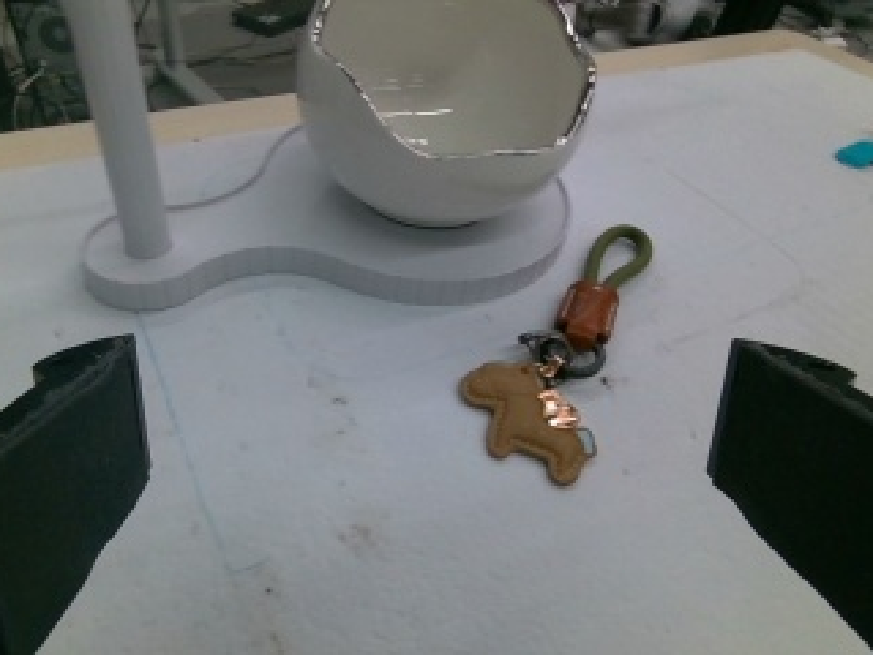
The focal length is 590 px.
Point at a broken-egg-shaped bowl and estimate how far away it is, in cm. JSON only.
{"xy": [446, 110], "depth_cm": 31.9}
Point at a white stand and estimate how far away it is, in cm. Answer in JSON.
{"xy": [200, 268], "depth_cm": 25.9}
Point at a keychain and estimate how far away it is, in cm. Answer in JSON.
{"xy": [552, 361], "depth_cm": 24.4}
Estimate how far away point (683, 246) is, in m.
0.323
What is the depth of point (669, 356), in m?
0.264
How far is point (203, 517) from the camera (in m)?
0.193
